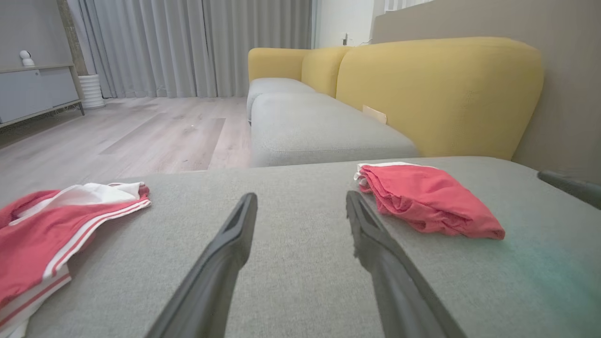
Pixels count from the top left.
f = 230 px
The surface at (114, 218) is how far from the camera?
The range from the camera to the surface at (114, 218) is 0.29 metres.
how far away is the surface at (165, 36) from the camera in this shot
As far as I can tell, the surface at (165, 36) is 3.14 metres from the camera.
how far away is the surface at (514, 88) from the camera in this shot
From where the picture was taken, the surface at (514, 88) is about 0.66 metres away.
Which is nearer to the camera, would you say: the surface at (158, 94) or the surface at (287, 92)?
Between the surface at (158, 94) and the surface at (287, 92), the one more in the foreground is the surface at (287, 92).
